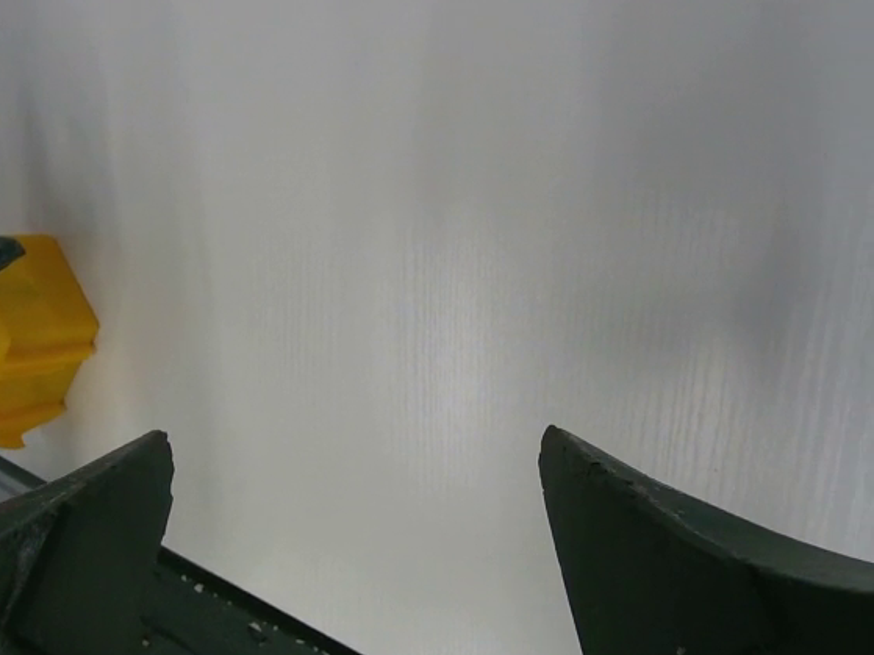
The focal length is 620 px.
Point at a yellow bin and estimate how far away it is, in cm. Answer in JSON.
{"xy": [38, 313], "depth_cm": 46.0}
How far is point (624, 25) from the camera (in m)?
0.219
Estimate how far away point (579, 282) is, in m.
0.244
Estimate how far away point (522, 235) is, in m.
0.256
